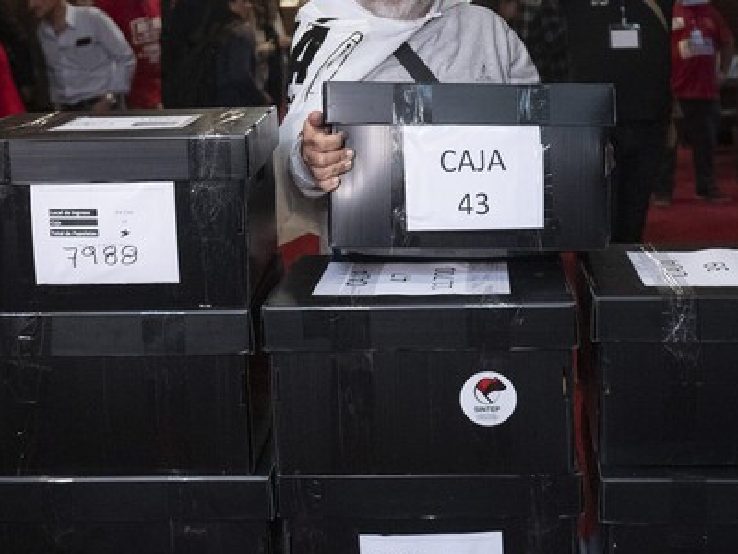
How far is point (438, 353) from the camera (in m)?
1.45
